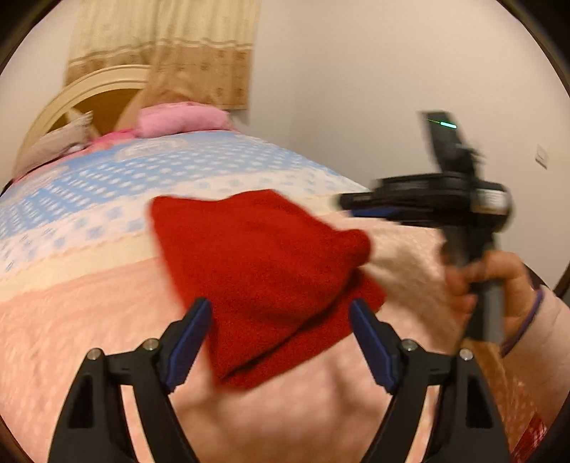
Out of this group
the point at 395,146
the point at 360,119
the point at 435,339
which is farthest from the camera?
the point at 360,119

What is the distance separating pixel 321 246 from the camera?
0.21 meters

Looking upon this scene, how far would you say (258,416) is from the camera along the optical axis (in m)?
0.12

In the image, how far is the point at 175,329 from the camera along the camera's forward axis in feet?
0.27

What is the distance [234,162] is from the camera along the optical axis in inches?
23.35

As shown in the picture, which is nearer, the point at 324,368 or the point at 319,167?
the point at 324,368

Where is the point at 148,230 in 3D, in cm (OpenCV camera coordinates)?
(-20.1, -1.9, 29.2)

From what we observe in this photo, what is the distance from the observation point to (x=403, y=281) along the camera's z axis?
0.26m

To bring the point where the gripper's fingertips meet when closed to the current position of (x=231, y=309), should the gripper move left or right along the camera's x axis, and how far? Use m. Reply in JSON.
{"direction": "left", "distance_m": 0.035}

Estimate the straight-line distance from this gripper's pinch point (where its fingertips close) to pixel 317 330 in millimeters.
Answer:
76

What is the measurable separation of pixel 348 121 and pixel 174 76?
130.8cm

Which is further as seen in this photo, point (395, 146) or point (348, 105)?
point (348, 105)

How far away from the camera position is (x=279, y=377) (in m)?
0.15

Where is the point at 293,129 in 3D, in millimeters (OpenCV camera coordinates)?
(136, -1070, 1854)

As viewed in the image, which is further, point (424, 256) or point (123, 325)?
point (424, 256)

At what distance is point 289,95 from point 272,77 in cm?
25.4

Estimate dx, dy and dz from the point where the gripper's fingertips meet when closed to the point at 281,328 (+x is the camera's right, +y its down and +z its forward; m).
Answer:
(0.003, 0.031, 0.027)

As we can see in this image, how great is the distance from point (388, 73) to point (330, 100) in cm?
55.1

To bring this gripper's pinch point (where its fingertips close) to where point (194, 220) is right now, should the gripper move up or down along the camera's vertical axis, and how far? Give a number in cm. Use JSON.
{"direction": "up", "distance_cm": 6.1}

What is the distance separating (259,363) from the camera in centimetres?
15.0

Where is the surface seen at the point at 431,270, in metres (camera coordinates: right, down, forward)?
(0.248, 0.045, 0.288)

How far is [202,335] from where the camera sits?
9.8 cm

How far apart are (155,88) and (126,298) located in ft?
5.22

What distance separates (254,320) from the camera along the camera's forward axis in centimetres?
15.3

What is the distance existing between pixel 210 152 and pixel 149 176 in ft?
0.87

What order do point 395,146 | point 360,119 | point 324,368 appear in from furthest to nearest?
point 360,119 > point 395,146 > point 324,368

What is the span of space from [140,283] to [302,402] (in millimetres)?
207
